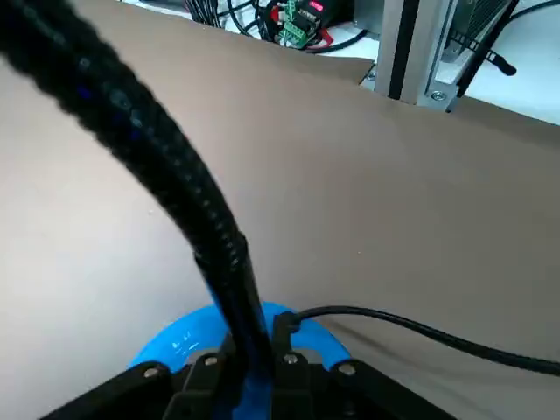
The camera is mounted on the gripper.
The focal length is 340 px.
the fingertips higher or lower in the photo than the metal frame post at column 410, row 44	lower
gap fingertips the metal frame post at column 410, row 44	214 mm
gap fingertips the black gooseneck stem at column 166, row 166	121 mm
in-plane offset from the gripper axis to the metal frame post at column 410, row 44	99 mm right, then 161 mm up
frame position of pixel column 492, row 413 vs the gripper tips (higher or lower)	lower
